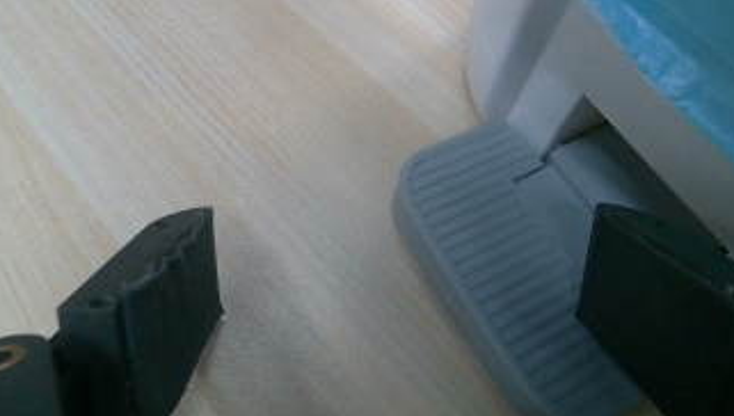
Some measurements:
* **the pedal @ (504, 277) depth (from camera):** 0.11 m.
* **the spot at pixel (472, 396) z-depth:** 0.11 m.
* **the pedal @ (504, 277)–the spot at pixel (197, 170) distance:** 0.08 m.
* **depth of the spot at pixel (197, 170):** 0.12 m.
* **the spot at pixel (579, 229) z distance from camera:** 0.11 m.
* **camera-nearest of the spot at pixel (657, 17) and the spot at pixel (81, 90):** The spot at pixel (657, 17).
